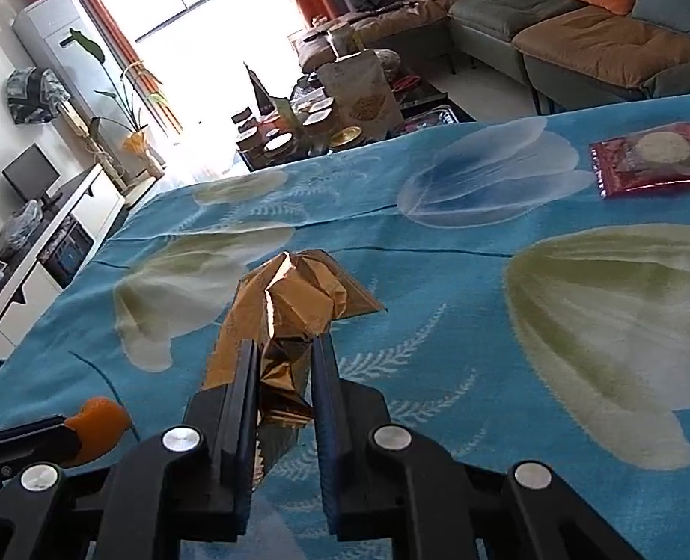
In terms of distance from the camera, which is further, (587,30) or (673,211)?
(587,30)

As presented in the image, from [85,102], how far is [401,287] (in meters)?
3.236

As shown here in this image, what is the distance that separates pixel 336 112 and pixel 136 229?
67.9 centimetres

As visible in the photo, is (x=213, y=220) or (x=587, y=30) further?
(x=587, y=30)

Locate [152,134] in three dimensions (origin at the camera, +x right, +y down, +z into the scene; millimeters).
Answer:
(-1397, -1057, 3038)

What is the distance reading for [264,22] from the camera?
3474 mm

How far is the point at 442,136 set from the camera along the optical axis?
0.999ft

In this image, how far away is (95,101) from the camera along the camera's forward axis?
2677mm

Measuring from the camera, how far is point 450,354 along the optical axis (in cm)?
18.1

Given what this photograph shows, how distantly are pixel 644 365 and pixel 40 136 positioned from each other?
3.281 metres

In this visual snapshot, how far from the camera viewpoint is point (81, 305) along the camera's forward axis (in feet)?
1.144

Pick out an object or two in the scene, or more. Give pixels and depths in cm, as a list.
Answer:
- crumpled gold foil wrapper [301, 291]: 13.3 cm
- red snack packet [660, 161]: 20.0 cm
- peel [102, 422]: 19.8 cm

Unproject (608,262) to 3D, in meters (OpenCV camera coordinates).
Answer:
(0.119, -0.005, 0.182)

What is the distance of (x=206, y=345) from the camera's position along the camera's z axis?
9.92 inches

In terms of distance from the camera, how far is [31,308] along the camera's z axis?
5.596 feet

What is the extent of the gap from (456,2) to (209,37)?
2.502 meters

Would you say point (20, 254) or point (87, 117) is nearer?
point (20, 254)

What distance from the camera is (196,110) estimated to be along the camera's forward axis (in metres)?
3.523
